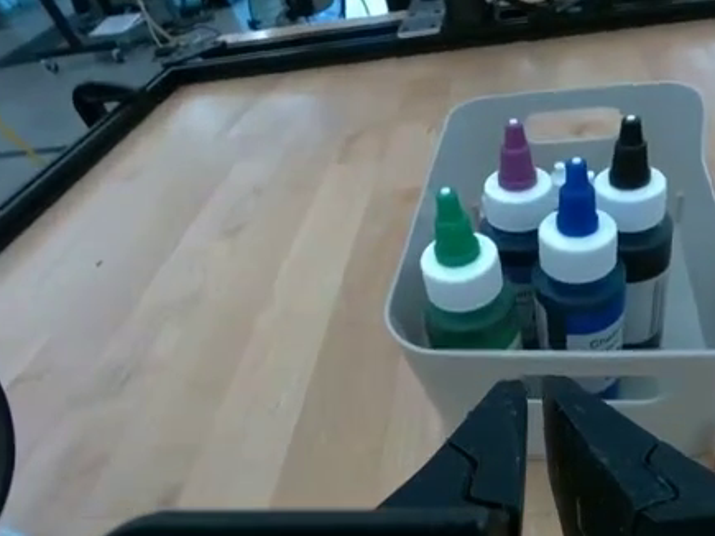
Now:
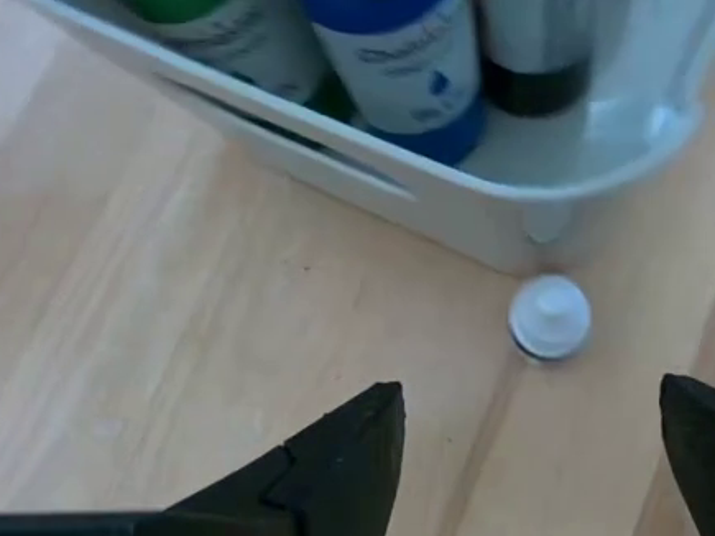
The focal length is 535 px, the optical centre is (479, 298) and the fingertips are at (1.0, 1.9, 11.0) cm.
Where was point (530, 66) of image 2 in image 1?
[644, 337]
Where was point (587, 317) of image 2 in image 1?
out of view
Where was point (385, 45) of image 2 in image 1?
[604, 335]
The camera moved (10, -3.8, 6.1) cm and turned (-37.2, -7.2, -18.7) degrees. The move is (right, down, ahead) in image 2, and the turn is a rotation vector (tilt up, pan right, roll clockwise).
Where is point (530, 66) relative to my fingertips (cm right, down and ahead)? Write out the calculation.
Match in image 1: (644, 337)
Lens distortion: small
Corrected for the turn = (644, 337) rotated by (37.2, 7.2, 18.7) degrees = (793, 32)
Disparity in x = 793 - 530 = 263 px
Pixels from centre = 793 - 479 = 314 px
Depth = (focal length * move right - pixels from centre * move ahead) / disparity = (535 * 10 - 314 * 6.1) / 263 = (5350 - 1915.4) / 263 = 3434.6 / 263 = 13.1 cm
Right of the camera = (x - centre x) * depth / focal length = (530 - 479) * 13.1 / 535 = 1.2 cm
Down from the camera = (y - centre y) * depth / focal length = (66 - 298) * 13.1 / 535 = -5.7 cm
Offset = (right, down, depth) - fingertips = (1.2, -5.7, 13.1) - (1.0, 1.9, 11.0) = (0.2, -7.6, 2.1) cm
Between the fingers? no
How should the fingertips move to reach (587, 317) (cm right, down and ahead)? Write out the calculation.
Match in image 1: out of view, so can't triangulate
Depth: about 11.4 cm
Right of the camera = (x - centre x) * depth / focal length = (587 - 479) * 11.4 / 535 = 2.3 cm
Down from the camera = (y - centre y) * depth / focal length = (317 - 298) * 11.4 / 535 = 0.4 cm
Offset = (right, down, depth) - fingertips = (2.3, 0.4, 11.4) - (1.0, 1.9, 11.0) = (1.3, -1.5, 0.4) cm
Between the fingers? maybe
